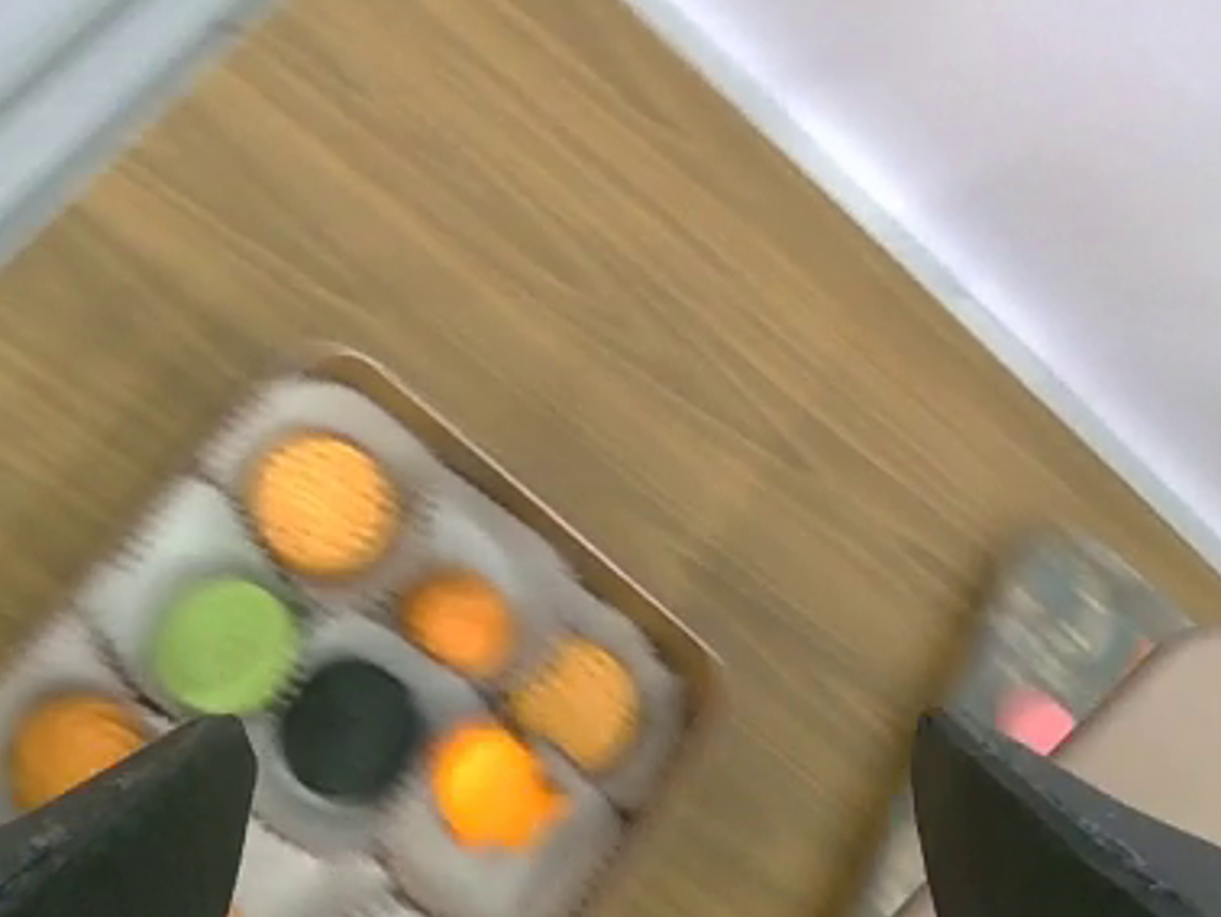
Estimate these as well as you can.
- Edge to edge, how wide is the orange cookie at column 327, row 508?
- 5 cm.
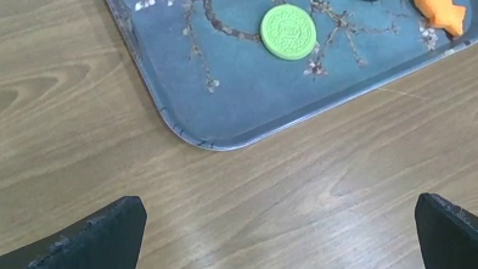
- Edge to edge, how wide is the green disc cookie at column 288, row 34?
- 4 cm.
